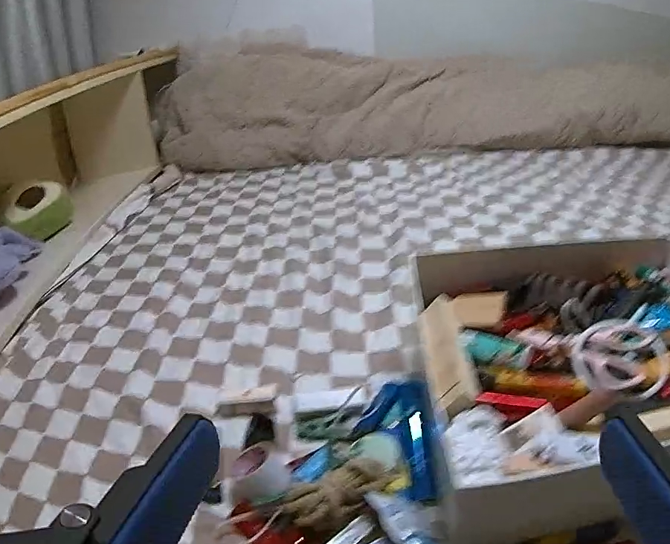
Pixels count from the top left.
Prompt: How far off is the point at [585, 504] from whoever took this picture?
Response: 9.3 in

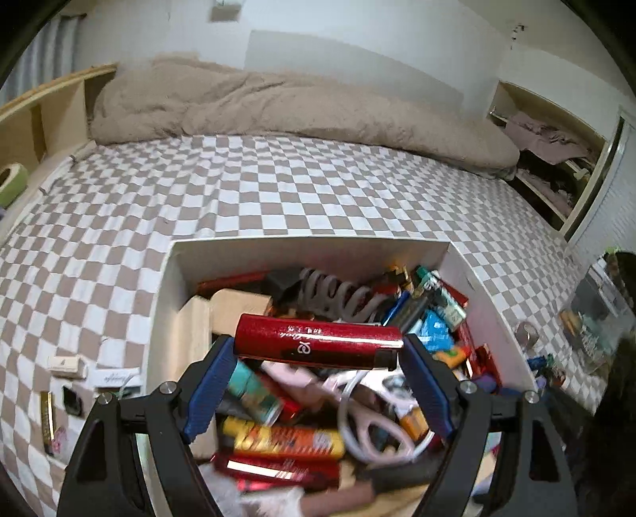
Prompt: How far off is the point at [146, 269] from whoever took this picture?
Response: 11.4 in

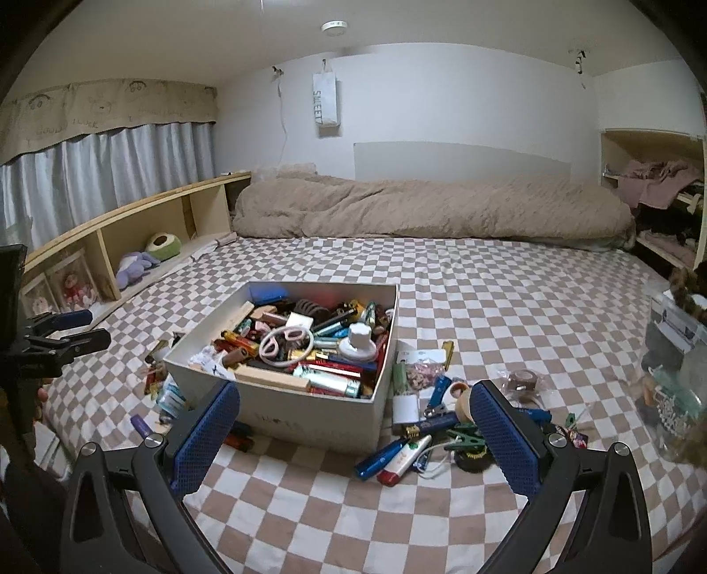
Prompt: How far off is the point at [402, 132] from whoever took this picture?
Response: 45.0 in

